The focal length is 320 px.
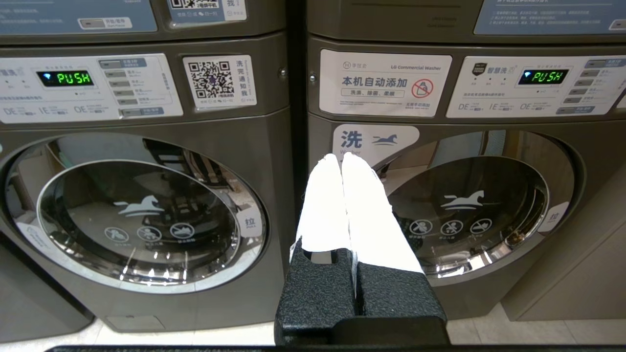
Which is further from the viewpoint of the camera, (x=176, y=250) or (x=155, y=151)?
(x=176, y=250)

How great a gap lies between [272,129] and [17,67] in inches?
14.85

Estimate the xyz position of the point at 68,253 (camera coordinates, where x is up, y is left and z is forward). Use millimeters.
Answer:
(-186, 585, 754)

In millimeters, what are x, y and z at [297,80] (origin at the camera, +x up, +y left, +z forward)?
(171, 29, 571)

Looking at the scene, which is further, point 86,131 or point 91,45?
point 86,131

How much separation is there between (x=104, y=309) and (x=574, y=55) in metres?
1.301

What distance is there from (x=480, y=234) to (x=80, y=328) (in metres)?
1.333

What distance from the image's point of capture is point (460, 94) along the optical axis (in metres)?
0.508

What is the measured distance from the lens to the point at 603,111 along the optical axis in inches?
22.21

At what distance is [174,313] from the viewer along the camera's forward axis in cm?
101.7

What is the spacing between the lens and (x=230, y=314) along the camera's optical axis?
3.481 ft

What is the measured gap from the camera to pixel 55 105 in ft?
1.627

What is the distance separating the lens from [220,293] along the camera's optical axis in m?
0.958

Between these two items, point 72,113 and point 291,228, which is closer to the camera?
point 72,113

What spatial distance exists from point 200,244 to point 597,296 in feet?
4.326

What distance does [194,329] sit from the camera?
111.6 centimetres

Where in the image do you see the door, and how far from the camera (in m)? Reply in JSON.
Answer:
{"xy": [472, 205], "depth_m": 0.736}

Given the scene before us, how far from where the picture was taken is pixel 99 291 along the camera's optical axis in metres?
0.894
